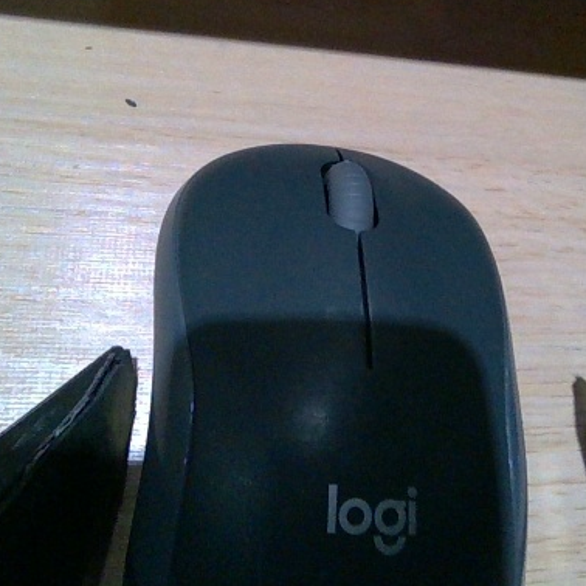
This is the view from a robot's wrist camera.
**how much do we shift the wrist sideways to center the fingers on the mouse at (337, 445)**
Relative to the jaws, the side-to-side position of the mouse at (337, 445) is 0.7 cm to the left.

